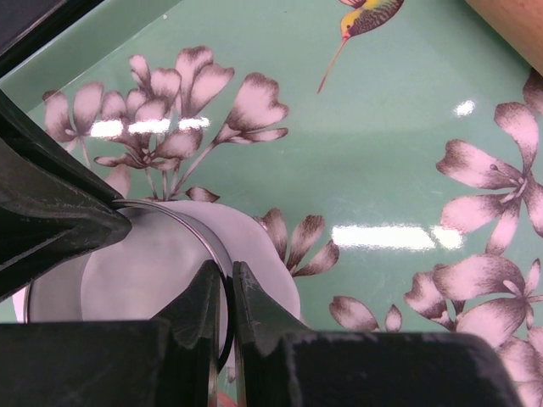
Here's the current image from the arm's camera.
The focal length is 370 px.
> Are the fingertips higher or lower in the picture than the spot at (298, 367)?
Higher
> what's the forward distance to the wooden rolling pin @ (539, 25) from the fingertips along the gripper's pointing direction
Approx. 5.0cm
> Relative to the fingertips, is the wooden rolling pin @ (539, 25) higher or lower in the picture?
Higher
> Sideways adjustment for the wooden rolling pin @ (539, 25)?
10.8cm to the right
